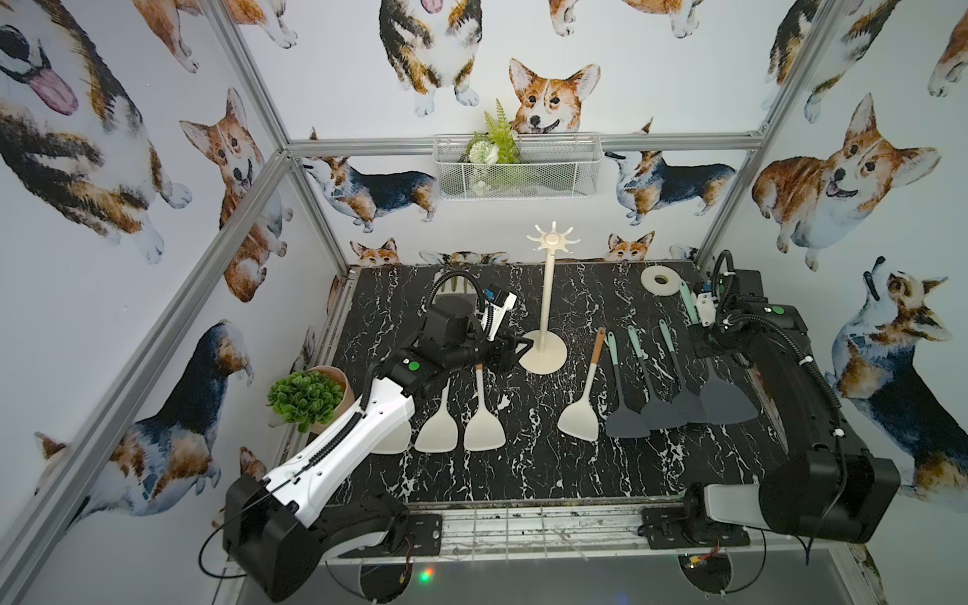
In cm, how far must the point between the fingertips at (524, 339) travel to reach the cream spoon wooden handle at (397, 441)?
38.4
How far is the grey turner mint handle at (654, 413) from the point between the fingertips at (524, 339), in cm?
42.5
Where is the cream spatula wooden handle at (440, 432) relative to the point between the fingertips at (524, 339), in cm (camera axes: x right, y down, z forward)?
-18.8, 23.0, 13.2
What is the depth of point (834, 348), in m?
0.787
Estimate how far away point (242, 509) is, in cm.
39.3
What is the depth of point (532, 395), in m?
0.948
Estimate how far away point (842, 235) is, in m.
0.759
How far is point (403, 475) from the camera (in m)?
0.830
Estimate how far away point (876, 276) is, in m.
0.695
